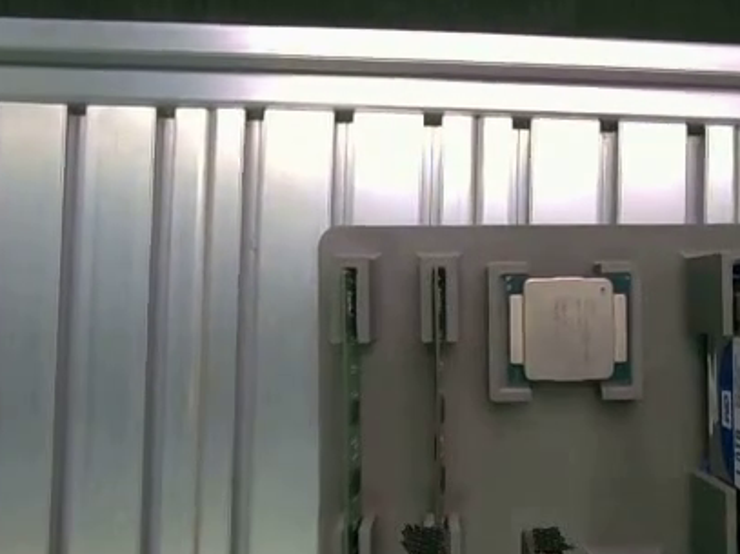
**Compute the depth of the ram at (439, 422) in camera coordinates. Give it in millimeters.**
303 millimeters.

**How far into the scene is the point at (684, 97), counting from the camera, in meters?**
0.312 meters.

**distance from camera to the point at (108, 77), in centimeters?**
33.4 centimeters.

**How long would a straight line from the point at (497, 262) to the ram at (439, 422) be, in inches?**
2.9 inches.

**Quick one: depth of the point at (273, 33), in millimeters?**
329 millimeters.

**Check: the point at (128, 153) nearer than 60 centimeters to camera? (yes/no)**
Yes.

